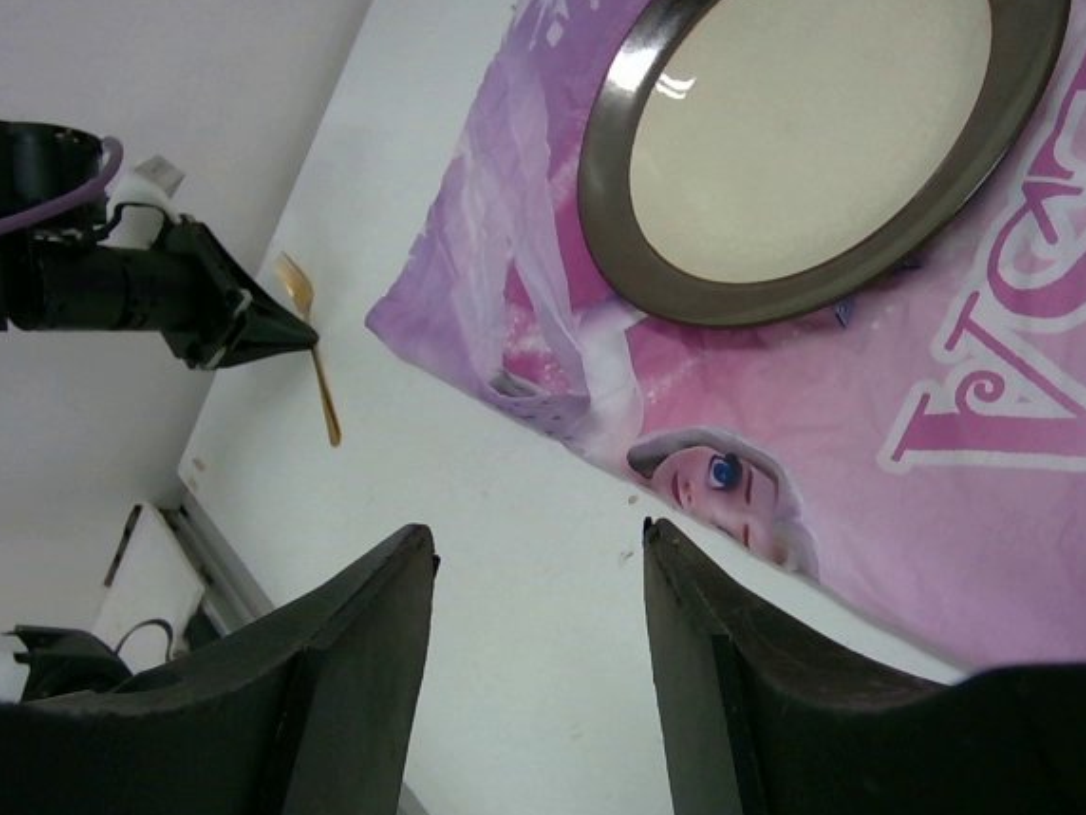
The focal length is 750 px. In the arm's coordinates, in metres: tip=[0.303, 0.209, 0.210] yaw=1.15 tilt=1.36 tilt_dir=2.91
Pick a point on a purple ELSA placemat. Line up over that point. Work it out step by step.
Purple ELSA placemat: pixel (950, 456)
Going straight down, the gripper lands at: (876, 638)
Gap right in the picture ≈ 0.041 m
Gap up in the picture ≈ 0.057 m
Picture right, in the arm's axes = (cos(yaw), sin(yaw)) = (cos(1.15), sin(1.15)) = (0.408, 0.913)
Picture up, in the arm's axes = (-sin(yaw), cos(yaw)) = (-0.913, 0.408)
Move = gap right × picture right + gap up × picture up = 0.041 × (0.408, 0.913) + 0.057 × (-0.913, 0.408) = (-0.035, 0.061) m
Goal = tip + move = (0.303, 0.209) + (-0.035, 0.061) = (0.268, 0.270) m
Distance to move = √((-0.035)² + 0.061²) = 0.070 m
Already lined up (within 0.02 m)? 0.070 ≥ 0.02, so no
